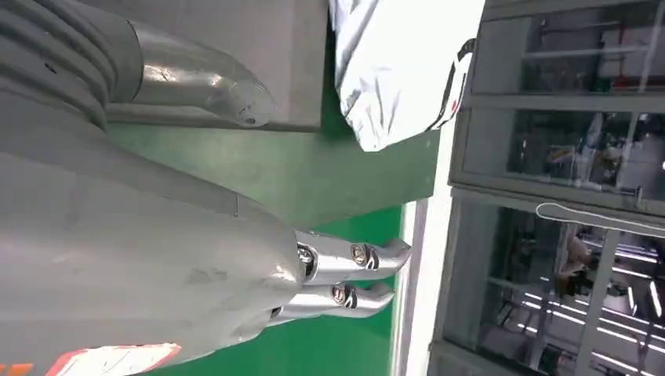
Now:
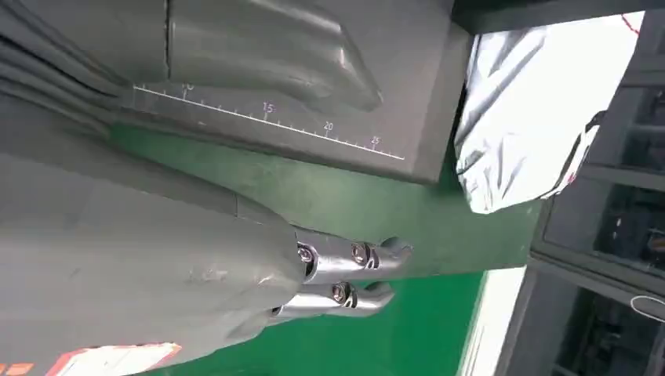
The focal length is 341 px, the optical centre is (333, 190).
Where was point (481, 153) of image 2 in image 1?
[360, 92]
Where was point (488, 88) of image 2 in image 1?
[354, 25]
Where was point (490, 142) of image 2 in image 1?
[366, 79]
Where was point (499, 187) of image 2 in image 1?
[382, 123]
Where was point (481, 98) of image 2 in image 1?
[349, 35]
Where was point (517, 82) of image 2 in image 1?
[379, 15]
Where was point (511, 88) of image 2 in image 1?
[374, 23]
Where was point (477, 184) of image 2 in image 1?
[362, 123]
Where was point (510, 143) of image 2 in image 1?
[385, 78]
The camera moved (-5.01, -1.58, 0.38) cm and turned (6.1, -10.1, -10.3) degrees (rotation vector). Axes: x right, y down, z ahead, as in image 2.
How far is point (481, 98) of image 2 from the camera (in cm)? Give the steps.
In image 1: (349, 35)
Lens distortion: small
Corrected for the turn = (349, 35) rotated by (-6.1, 10.1, 10.3) degrees = (432, 83)
Shift in x = 432 - 481 = -49 px
Pixels from centre = 432 - 333 = 99 px
Depth = (focal length · move right - pixels from centre · move ahead) / shift = (341 · (-5.01) - 99 · 0.38) / (-49) = (-1708.41 - 37.62) / (-49) = -1746.03 / (-49) = 35.6 cm
